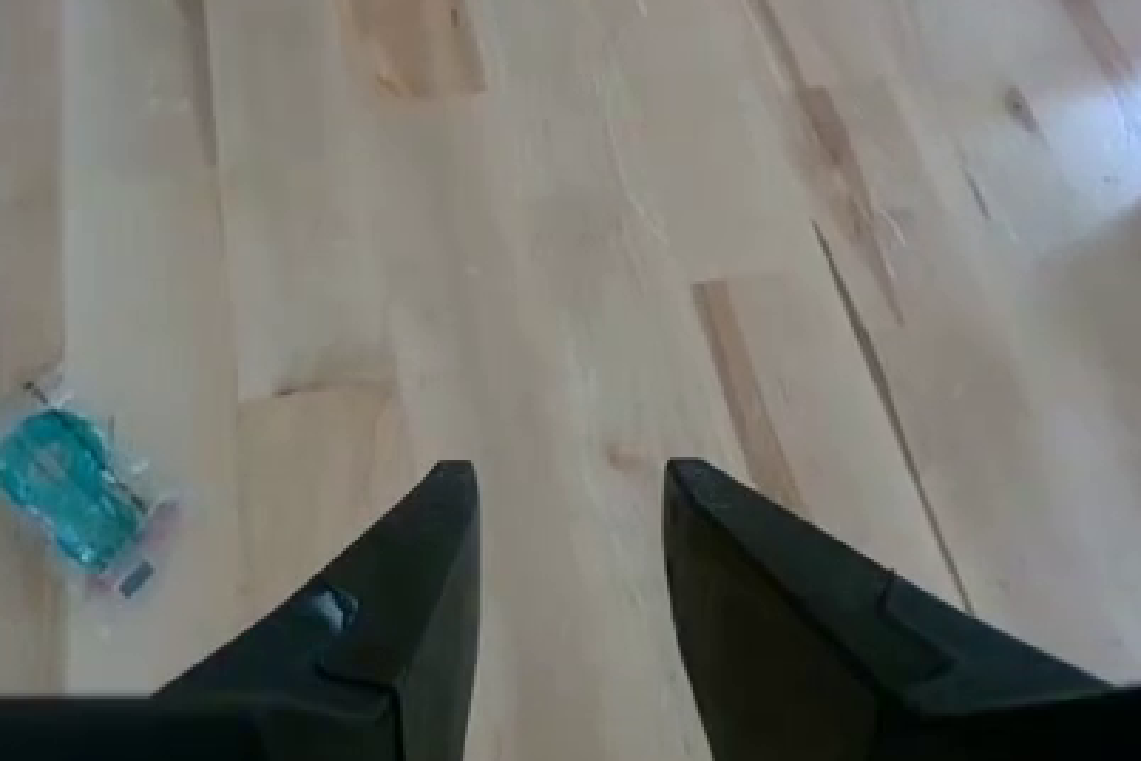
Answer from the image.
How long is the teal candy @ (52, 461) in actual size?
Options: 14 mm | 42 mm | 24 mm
42 mm
